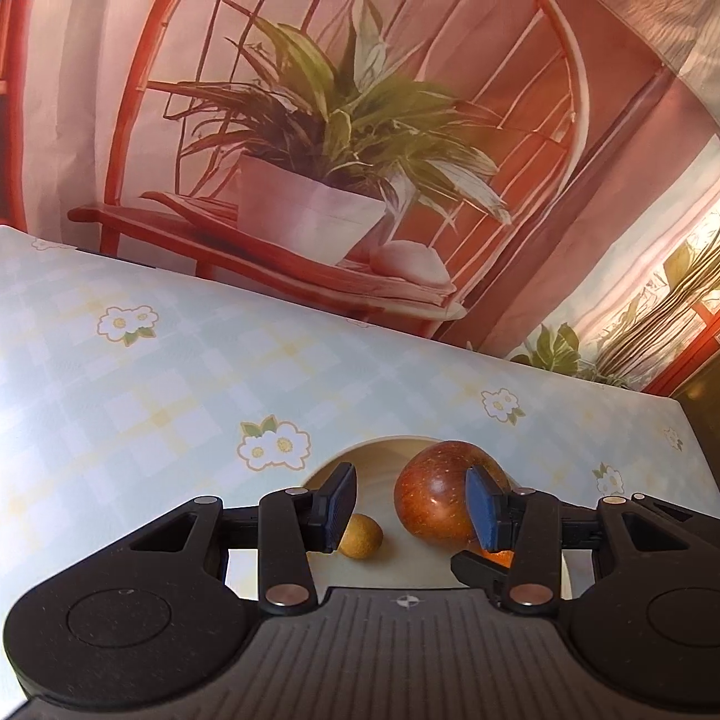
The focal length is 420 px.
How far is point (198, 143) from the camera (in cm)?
28.5
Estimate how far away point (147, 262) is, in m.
0.371
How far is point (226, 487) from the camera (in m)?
0.213
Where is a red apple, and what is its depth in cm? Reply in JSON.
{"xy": [431, 486], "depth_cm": 21.0}
